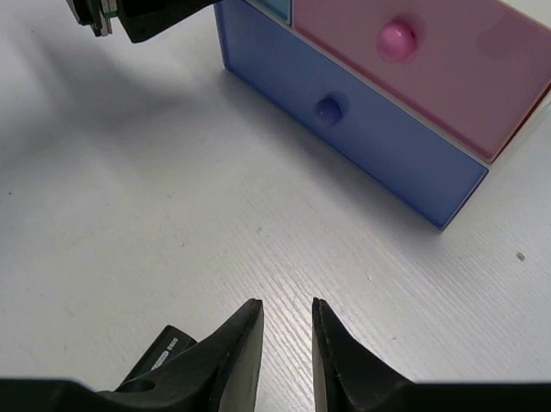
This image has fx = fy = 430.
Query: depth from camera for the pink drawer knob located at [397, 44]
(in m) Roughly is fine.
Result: 0.21
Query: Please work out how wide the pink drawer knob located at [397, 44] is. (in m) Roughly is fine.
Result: 0.02
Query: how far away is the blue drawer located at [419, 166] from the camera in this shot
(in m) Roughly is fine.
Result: 0.28
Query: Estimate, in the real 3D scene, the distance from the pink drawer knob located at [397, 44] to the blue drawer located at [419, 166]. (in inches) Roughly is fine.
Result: 3
